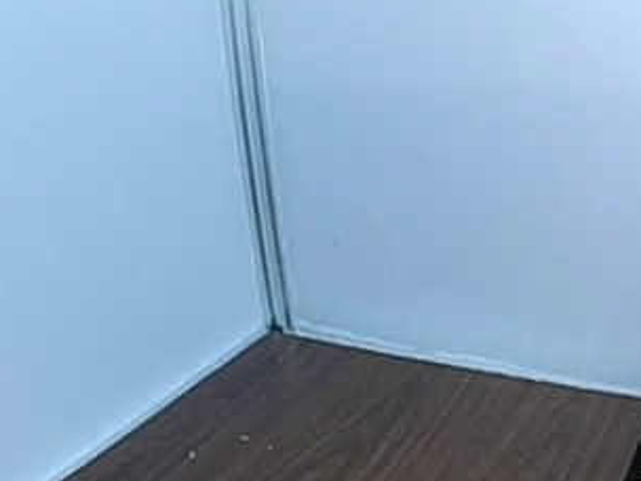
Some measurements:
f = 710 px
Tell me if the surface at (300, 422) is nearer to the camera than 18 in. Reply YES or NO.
NO.
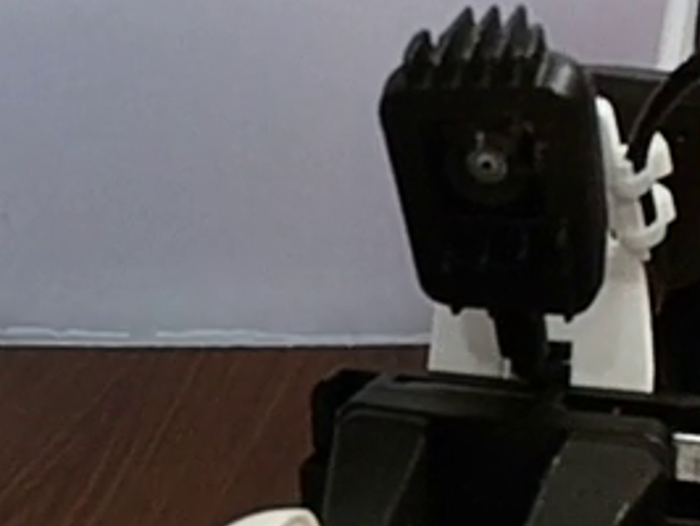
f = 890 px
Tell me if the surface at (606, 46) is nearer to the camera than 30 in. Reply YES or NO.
YES.
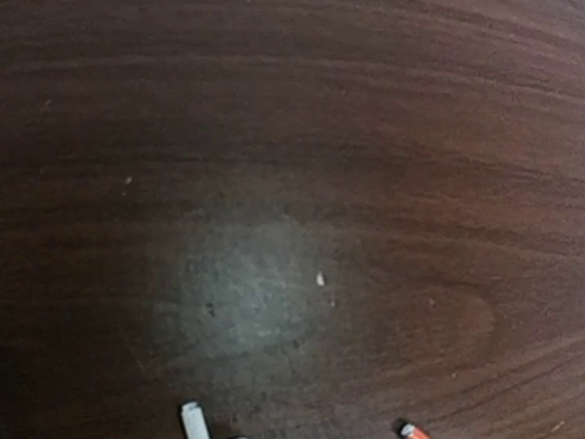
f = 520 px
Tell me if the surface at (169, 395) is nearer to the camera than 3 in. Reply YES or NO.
NO.
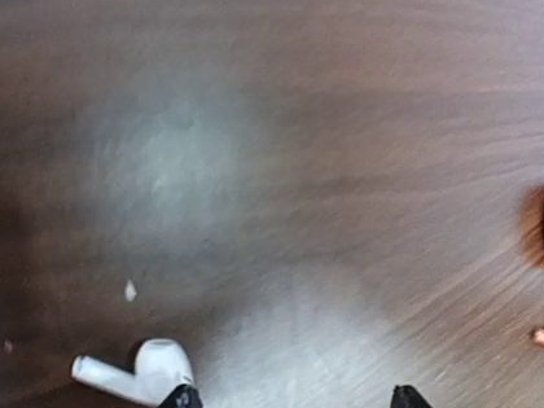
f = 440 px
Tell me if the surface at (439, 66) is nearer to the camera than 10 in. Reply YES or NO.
YES.
